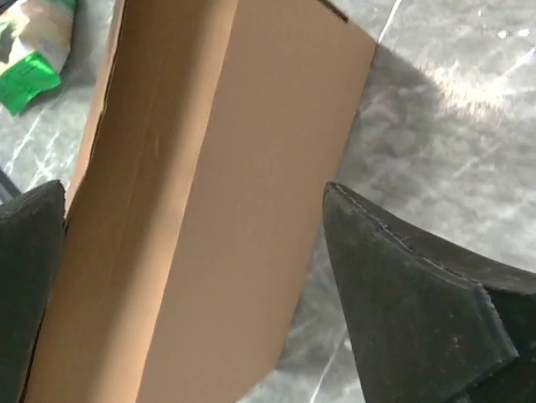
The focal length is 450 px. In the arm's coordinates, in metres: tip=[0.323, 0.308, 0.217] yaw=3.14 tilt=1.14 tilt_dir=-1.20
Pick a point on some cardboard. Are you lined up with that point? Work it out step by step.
Cardboard: at (235, 73)
Spot straight below the gripper: (390, 195)
Error right in the image ≈ -0.008 m
Error up in the image ≈ 0.050 m
Image right, in the arm's axes = (cos(yaw), sin(yaw)) = (cos(3.14), sin(3.14)) = (-1.000, 0.002)
Image up, in the arm's axes = (-sin(yaw), cos(yaw)) = (-0.002, -1.000)
Move = error right · image right + error up · image up = -0.008 · (-1.000, 0.002) + 0.050 · (-0.002, -1.000) = (0.008, -0.050) m
New position = tip + move = (0.323, 0.308) + (0.008, -0.050) = (0.331, 0.258) m
Length of the move = √(0.008² + (-0.050)²) = 0.051 m
Lined up (within 0.02 m)? 0.051 ≥ 0.02, so no
